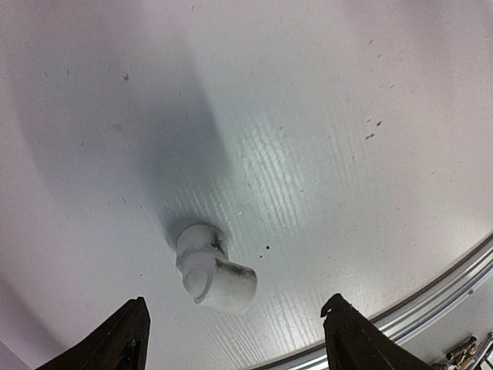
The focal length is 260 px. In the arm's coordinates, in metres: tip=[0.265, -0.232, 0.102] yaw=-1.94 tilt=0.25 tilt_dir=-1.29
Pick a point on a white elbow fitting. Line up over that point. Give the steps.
White elbow fitting: pixel (212, 270)
Spot straight below the gripper: (214, 211)
Gap right in the picture ≈ -0.007 m
Gap up in the picture ≈ -0.016 m
Picture right, in the arm's axes = (cos(yaw), sin(yaw)) = (cos(-1.94), sin(-1.94)) = (-0.361, -0.933)
Picture up, in the arm's axes = (-sin(yaw), cos(yaw)) = (0.933, -0.361)
Move = gap right × picture right + gap up × picture up = -0.007 × (-0.361, -0.933) + (-0.016) × (0.933, -0.361) = (-0.012, 0.012) m
Target = tip + move = (0.265, -0.232) + (-0.012, 0.012) = (0.253, -0.220) m
Distance to move = √((-0.012)² + 0.012²) = 0.017 m
Already lined up (within 0.02 m)? 0.017 < 0.02, so yes
